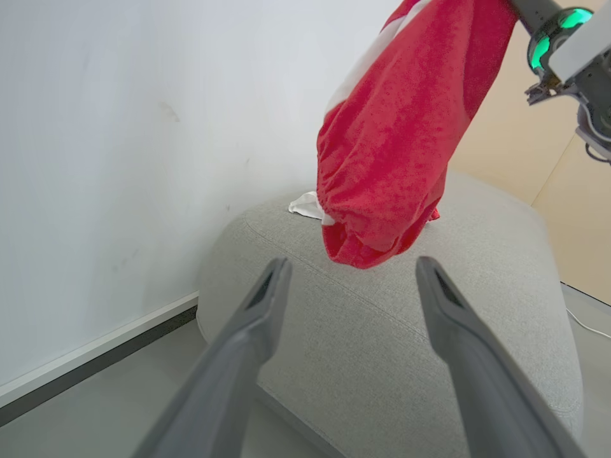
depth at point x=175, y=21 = 16.2 in
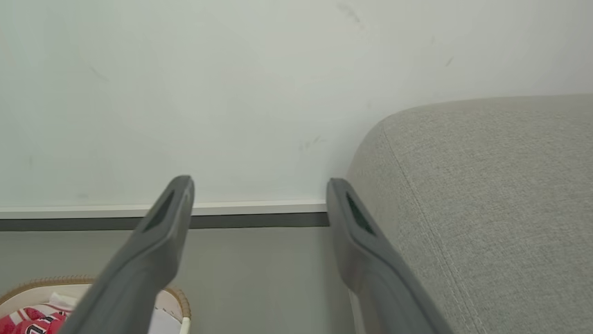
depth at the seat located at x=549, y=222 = 10.1 in
